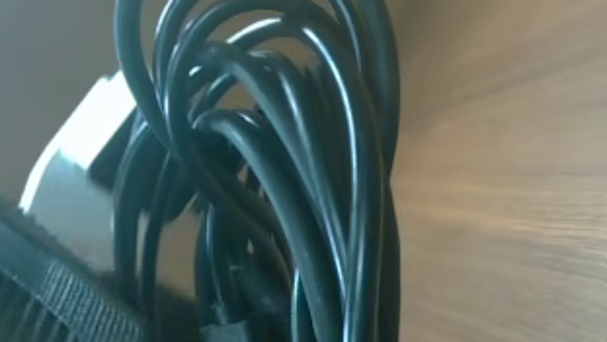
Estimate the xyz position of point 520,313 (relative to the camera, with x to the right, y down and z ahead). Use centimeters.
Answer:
(14.5, 9.5, 41.6)

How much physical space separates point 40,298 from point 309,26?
81 mm

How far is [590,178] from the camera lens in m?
0.40

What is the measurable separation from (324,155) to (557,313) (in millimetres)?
336

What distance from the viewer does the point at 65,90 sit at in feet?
3.00

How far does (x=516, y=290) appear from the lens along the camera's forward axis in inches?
16.87

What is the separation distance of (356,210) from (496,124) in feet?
1.63

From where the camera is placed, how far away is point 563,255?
39.9cm

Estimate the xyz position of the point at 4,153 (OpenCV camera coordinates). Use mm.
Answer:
(-409, -25, 901)

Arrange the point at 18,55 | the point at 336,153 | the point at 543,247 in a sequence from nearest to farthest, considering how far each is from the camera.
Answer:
the point at 336,153 → the point at 543,247 → the point at 18,55

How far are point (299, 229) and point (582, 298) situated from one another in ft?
1.07

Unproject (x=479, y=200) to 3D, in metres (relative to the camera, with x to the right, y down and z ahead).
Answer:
(0.150, 0.025, 0.529)

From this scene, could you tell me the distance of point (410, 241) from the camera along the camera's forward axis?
621 millimetres

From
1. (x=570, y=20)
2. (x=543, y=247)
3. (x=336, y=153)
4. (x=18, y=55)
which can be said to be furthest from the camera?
(x=18, y=55)

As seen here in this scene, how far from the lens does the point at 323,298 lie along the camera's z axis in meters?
0.09

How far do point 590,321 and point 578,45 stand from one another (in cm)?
23.2

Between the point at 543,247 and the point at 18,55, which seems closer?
the point at 543,247

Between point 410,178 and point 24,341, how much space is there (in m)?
0.58

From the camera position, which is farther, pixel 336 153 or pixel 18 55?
pixel 18 55

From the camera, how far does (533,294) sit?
0.41 metres

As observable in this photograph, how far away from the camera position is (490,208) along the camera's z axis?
507 millimetres

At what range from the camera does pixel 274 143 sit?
0.10m

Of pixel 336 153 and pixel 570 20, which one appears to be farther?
pixel 570 20
